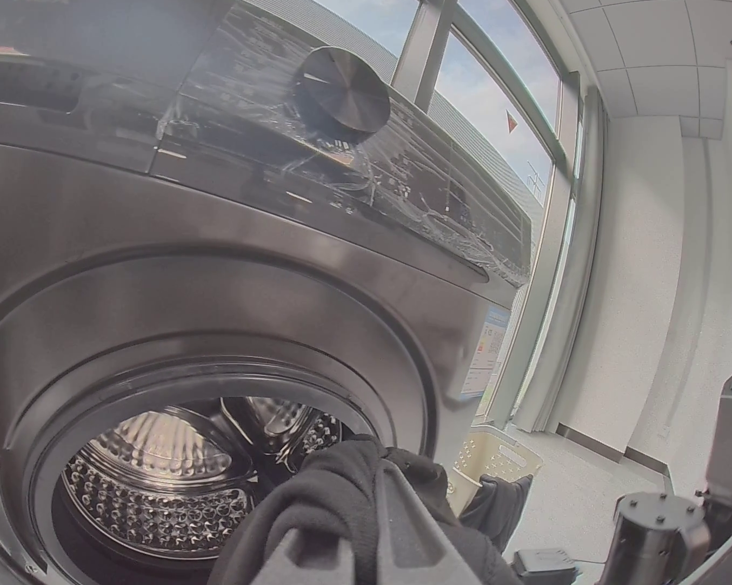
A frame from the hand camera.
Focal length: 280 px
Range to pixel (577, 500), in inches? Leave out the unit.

38.2

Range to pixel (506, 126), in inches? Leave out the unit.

53.2

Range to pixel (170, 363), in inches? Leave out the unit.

5.2

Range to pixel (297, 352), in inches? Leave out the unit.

7.1

